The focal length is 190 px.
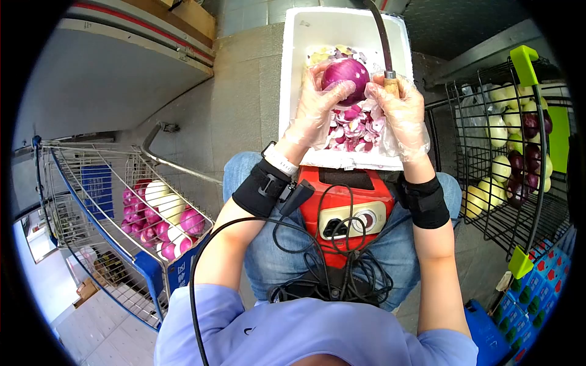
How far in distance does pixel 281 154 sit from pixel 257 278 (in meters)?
0.302

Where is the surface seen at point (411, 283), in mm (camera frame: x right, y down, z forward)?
(262, 241, 322)

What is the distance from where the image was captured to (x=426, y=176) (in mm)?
221

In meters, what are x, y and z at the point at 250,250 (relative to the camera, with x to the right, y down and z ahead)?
(-0.099, 0.153, 0.372)

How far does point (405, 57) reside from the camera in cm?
46.9

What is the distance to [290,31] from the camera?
1.670 ft

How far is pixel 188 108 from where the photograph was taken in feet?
3.159

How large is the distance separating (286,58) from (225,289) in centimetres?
64.5

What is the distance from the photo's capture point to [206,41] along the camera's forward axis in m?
0.802

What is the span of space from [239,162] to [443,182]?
41.5cm

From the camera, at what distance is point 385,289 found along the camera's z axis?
28.0cm

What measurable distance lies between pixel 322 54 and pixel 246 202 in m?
0.812

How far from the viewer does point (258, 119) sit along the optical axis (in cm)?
89.1

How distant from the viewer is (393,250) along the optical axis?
344 mm

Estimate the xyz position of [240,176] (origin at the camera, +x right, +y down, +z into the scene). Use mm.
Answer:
(-109, -6, 346)

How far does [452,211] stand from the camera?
0.278 metres
